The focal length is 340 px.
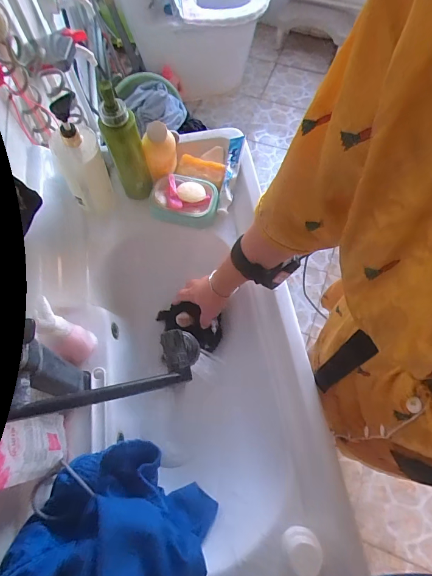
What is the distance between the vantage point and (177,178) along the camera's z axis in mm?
729

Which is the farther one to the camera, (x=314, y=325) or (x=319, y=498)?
(x=314, y=325)

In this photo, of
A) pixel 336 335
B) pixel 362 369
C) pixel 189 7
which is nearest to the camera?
pixel 362 369

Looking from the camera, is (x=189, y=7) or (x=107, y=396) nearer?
(x=107, y=396)

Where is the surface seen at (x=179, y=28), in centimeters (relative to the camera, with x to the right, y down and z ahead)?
(-16.8, -120.7, 159.6)

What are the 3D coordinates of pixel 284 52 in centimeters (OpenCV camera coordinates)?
(44.6, -153.3, 223.7)

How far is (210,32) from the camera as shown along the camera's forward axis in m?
1.687

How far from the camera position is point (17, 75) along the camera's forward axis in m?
0.660

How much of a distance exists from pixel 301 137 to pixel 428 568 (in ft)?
4.811

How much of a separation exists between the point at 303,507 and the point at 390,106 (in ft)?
1.798

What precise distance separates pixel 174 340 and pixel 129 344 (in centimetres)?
30.8

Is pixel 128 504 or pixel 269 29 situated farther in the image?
pixel 269 29

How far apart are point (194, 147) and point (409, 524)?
4.560 feet

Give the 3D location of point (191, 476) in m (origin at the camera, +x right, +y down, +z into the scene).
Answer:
(-0.045, 0.353, 0.642)

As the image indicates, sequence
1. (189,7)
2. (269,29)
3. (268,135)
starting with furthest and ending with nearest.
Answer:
1. (269,29)
2. (268,135)
3. (189,7)

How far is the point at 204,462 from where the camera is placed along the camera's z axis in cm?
65.6

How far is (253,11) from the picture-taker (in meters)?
1.721

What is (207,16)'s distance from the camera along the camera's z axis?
1.656 m

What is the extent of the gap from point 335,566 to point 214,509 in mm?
196

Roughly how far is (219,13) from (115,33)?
570mm

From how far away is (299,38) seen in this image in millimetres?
2296

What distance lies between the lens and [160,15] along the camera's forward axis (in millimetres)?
1502

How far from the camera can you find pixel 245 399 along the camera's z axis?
0.702m
